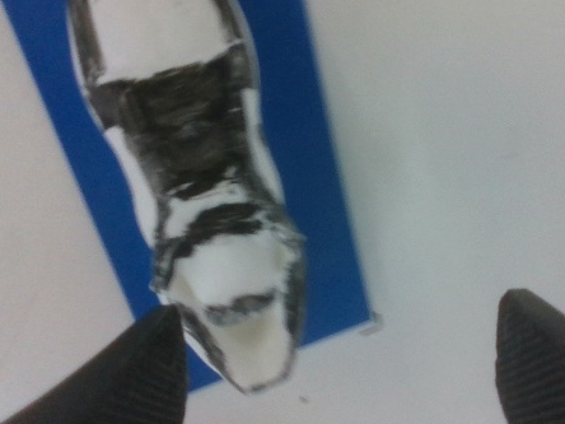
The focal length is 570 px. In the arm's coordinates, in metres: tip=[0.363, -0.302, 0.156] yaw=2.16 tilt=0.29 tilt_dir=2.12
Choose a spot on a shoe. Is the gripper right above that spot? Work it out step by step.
Shoe: at (166, 61)
Where the gripper would land: (292, 228)
Offset right in the picture: about -0.028 m
Offset up in the picture: about 0.049 m
Picture right, in the arm's axes = (cos(yaw), sin(yaw)) = (cos(2.16), sin(2.16)) = (-0.556, 0.831)
Picture up, in the arm's axes = (-sin(yaw), cos(yaw)) = (-0.831, -0.556)
Move = offset right * picture right + offset up * picture up = -0.028 * (-0.556, 0.831) + 0.049 * (-0.831, -0.556) = (-0.025, -0.051) m
Goal = tip + move = (0.363, -0.302) + (-0.025, -0.051) = (0.338, -0.353) m
Distance to move = sqrt((-0.025)^2 + (-0.051)^2) = 0.057 m
Lined up (within 0.02 m)? 0.057 >= 0.02, so no
